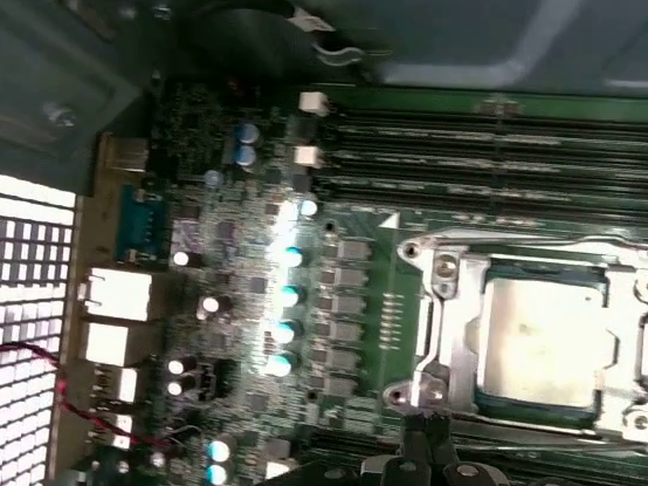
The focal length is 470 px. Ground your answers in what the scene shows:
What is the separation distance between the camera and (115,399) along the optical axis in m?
0.177

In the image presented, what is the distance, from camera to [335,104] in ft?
0.568

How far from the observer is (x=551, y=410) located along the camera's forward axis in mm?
159

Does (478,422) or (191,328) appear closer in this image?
(478,422)

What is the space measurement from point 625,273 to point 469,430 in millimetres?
76

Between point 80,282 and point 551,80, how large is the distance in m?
0.180

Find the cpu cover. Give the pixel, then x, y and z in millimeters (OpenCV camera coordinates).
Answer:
(443, 314), at (43, 26, 166)

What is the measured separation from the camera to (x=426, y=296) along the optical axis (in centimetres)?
17.0

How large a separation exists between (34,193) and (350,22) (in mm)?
112

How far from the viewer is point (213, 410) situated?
18.4 cm

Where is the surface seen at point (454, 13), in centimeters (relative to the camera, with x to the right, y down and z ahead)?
(3.7, -6.5, 13.3)

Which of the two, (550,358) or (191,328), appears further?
(191,328)

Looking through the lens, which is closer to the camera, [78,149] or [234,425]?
[78,149]

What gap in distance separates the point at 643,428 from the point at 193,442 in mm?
164

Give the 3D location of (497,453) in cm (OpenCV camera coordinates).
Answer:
(6.2, 7.5, 16.4)

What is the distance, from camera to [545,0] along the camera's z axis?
12.1 centimetres

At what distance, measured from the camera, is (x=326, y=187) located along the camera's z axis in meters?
0.172

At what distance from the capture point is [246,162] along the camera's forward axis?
0.583 feet
